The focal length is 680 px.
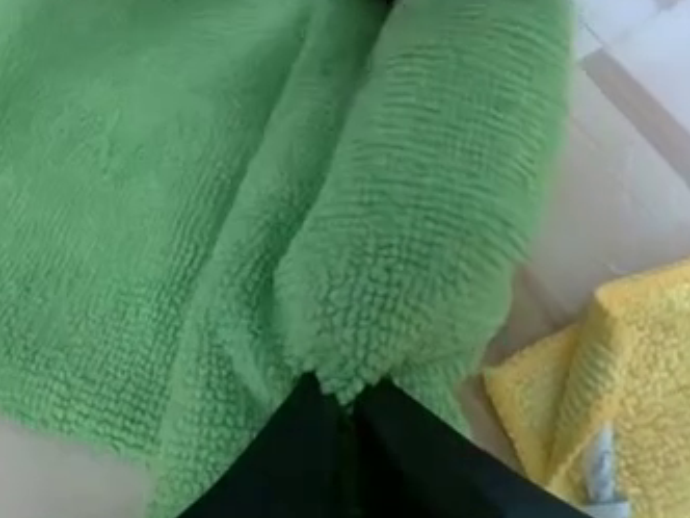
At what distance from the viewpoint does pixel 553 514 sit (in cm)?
6.2

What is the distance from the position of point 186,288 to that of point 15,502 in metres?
0.056

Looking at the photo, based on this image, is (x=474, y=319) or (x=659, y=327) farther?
(x=659, y=327)

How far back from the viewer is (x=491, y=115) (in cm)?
11.6

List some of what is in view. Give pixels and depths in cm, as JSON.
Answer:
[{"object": "green towel", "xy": [84, 175], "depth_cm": 15.0}]

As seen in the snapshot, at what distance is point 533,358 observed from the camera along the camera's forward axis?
147 millimetres

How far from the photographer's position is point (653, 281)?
15.2 cm

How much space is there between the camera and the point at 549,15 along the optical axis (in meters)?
0.123

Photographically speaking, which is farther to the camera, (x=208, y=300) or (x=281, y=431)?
(x=208, y=300)

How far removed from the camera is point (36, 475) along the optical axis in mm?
131

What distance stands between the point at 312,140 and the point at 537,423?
7.4 cm

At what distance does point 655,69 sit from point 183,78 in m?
0.117

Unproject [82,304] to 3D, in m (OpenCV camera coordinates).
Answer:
(-0.056, 0.010, 0.138)

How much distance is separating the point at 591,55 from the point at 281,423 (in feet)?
0.449

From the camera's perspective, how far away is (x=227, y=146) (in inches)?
6.00

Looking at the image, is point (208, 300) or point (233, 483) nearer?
point (233, 483)

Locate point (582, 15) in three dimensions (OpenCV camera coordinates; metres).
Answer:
(0.060, -0.062, 0.181)

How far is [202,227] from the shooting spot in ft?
0.473
